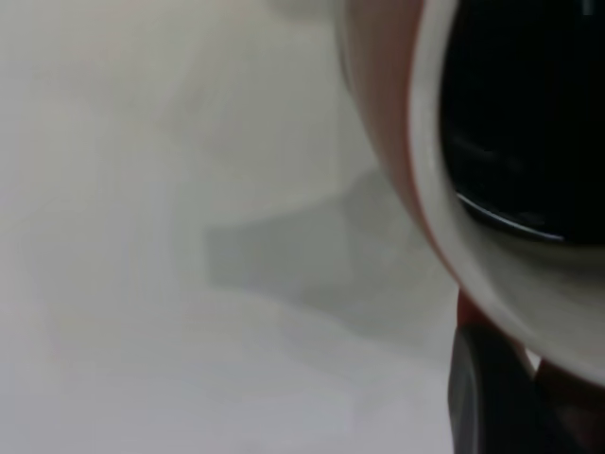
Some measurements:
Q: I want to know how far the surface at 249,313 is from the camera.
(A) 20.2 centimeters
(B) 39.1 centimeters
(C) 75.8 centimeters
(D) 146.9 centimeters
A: A
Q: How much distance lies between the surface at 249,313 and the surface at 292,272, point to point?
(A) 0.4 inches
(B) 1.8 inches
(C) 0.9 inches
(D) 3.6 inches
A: C
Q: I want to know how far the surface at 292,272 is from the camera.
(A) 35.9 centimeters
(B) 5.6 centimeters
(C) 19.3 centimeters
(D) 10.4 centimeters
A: C
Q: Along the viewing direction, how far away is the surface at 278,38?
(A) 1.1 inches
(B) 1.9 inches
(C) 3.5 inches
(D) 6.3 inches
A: D
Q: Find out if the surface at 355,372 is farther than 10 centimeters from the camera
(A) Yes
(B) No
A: A
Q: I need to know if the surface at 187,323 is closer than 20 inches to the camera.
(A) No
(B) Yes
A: B
